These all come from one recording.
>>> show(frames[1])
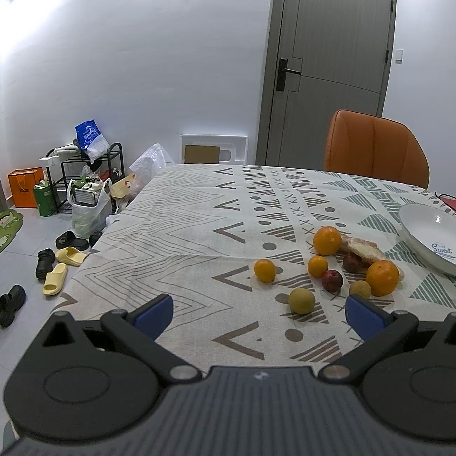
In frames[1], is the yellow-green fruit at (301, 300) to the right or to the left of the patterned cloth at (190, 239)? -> right
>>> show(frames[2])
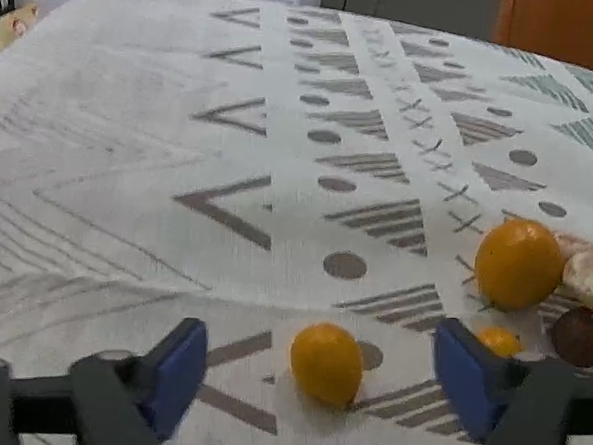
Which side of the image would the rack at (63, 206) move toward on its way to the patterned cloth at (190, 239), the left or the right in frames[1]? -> right
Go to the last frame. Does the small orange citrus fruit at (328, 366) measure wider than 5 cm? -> No.
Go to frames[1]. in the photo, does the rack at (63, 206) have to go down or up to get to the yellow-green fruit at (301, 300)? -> down
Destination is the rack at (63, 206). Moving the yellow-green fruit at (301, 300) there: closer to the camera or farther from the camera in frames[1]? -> farther
